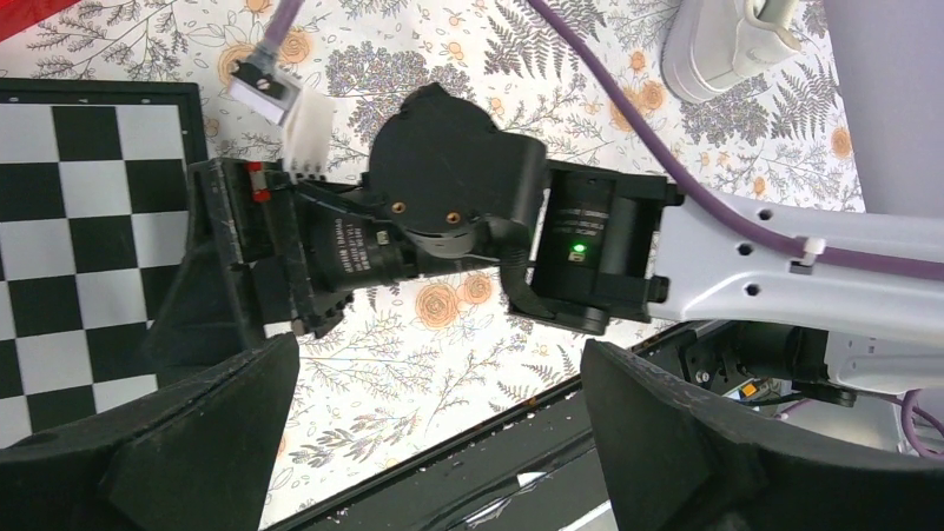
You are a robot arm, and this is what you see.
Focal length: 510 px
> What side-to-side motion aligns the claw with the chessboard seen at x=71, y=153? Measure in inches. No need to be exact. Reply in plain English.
Centering the tool tip on the chessboard calls for a sideways translation of 9 inches left.
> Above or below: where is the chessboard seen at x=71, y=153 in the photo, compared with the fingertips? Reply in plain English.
In the photo, the chessboard seen at x=71, y=153 is above the fingertips.
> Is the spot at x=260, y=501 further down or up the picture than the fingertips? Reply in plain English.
The spot at x=260, y=501 is further down in the picture.
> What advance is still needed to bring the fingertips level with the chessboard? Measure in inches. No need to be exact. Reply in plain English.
The chessboard lies ahead of the gripper tips, along the gripper axis, by 7 inches.
